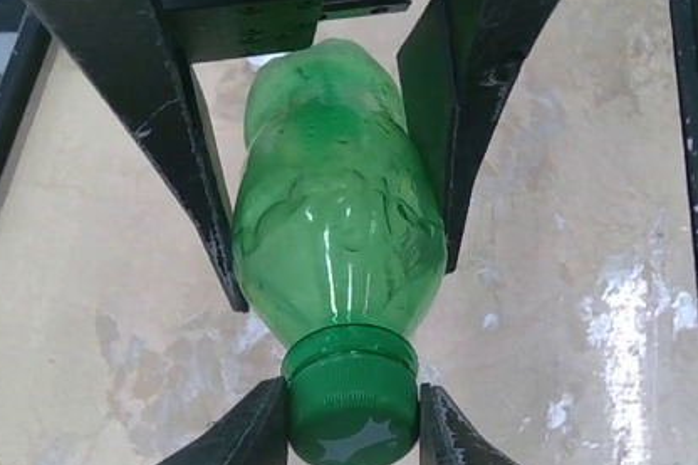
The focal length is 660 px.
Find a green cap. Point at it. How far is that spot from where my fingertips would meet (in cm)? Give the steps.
Where the fingertips would meet: pixel (352, 400), depth ≈ 14.8 cm
Green cap: pixel (353, 391), depth ≈ 13.5 cm
Ahead = object depth − fingertip depth = 13.5 − 14.8 = -1.3 cm
Right of the fingertips ≈ 0.1 cm
Down from the fingertips ≈ -0.4 cm
Total distance = √(ahead² + right² + down²) = √((-1.3)² + 0.1² + (-0.4)²) = 1.4 cm
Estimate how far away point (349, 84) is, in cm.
20.7
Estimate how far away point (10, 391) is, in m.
0.374
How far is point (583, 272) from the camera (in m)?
0.356
